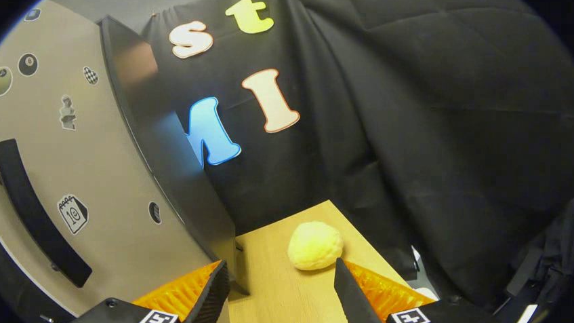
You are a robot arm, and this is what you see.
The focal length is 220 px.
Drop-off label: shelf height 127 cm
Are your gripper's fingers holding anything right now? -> No, nothing.
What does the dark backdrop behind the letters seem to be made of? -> It seems to be made of black fabric.
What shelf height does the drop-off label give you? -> The label gives a shelf height of 127 cm.
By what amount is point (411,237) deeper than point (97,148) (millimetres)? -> 572
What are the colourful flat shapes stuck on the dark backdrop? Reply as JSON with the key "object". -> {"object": "letters"}
